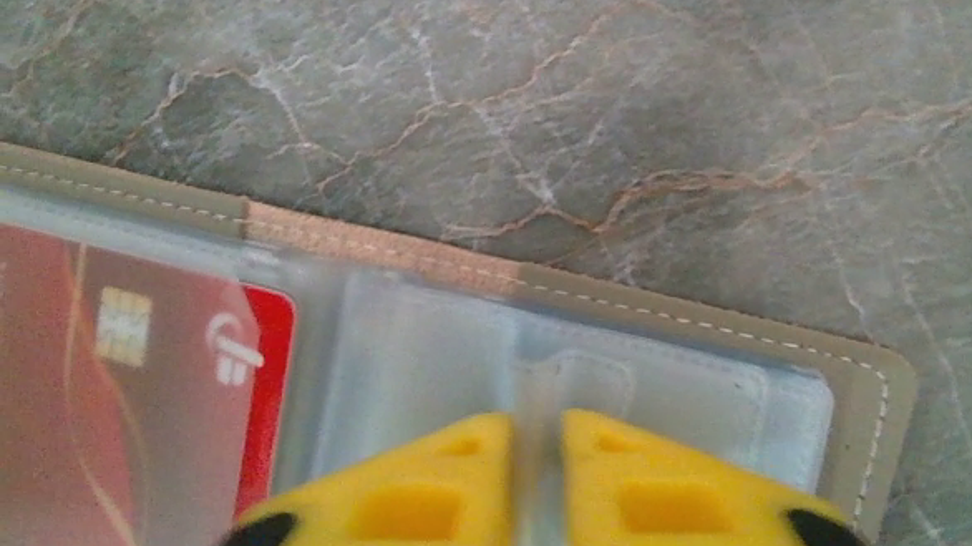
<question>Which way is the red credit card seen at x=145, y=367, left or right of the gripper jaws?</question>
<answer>Confirmed: left.</answer>
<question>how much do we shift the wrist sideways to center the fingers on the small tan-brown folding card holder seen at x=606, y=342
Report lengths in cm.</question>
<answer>Roughly 1.0 cm right for the small tan-brown folding card holder seen at x=606, y=342.</answer>
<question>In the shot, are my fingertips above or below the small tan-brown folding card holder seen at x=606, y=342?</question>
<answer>The fingertips appear below the small tan-brown folding card holder seen at x=606, y=342 in the shot.</answer>
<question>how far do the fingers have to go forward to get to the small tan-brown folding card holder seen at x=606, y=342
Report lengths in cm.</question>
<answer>1.0 cm forward.</answer>
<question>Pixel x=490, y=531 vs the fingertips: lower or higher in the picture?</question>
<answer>Pixel x=490, y=531 is lower in the picture.</answer>
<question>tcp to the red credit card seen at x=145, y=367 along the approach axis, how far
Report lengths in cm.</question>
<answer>Roughly 0.7 cm.</answer>
